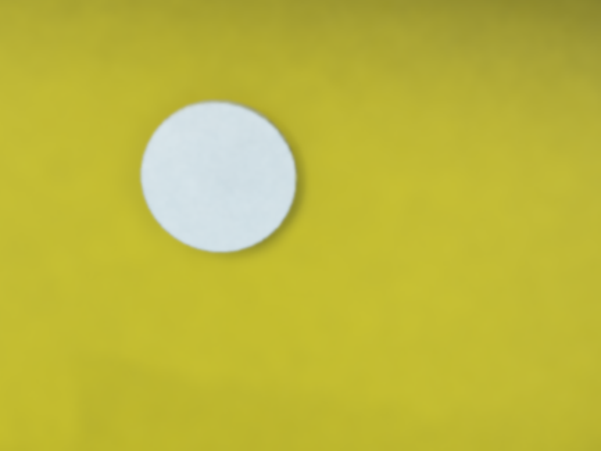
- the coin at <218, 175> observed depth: 14.9 cm
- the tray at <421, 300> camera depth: 15.6 cm
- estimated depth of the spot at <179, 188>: 15.0 cm
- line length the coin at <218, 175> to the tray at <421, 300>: 3.2 cm
